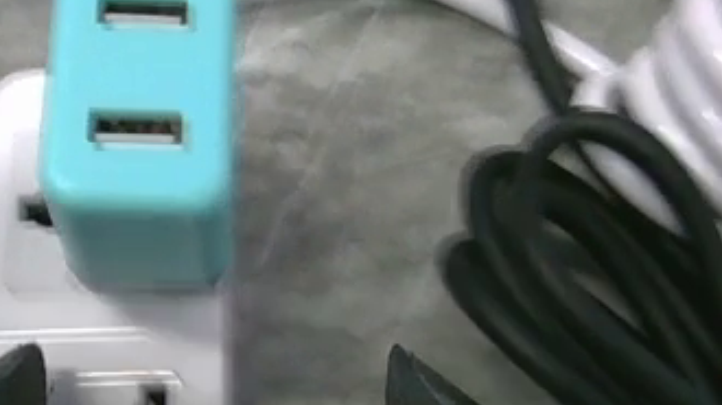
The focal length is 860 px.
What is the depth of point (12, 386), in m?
0.132
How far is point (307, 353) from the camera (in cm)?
18.6
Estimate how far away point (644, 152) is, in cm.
16.2
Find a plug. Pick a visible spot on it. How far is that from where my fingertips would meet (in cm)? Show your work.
Where the fingertips would meet: at (208, 376), depth ≈ 14.9 cm
Plug: at (138, 119), depth ≈ 12.6 cm
Forward = object depth - fingertip depth = 12.6 - 14.9 = -2.3 cm
Right of the fingertips ≈ -0.9 cm
Down from the fingertips ≈ -4.0 cm
Total distance = sqrt(forward^2 + right^2 + down^2) = sqrt((-2.3)^2 + (-0.9)^2 + (-4.0)^2) = 4.7 cm
